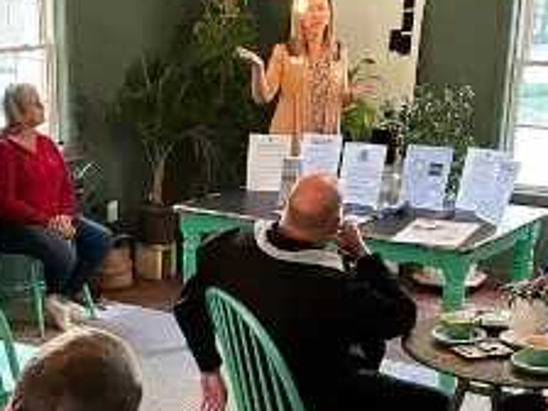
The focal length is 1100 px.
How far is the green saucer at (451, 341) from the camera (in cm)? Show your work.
Endpoints: (432, 333), (486, 337)
True span ≈ 14.5 cm
Span in pixels = √((486 - 432)² + (337 - 333)²) = 54 px
Distance = focal length · true span / span in pixels = 1100 · 14.5 / 54 = 295.4 cm
